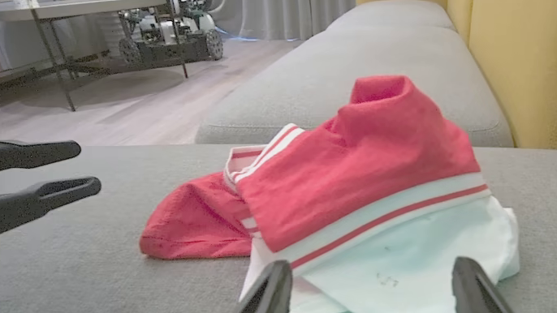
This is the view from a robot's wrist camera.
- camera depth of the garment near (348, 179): 0.22 m
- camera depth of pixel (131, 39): 3.15 m
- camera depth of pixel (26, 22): 2.67 m
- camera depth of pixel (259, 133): 0.71 m
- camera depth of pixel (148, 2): 2.39 m
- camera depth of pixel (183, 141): 1.70 m
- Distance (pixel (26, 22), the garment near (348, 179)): 2.92 m
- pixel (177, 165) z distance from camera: 0.46 m
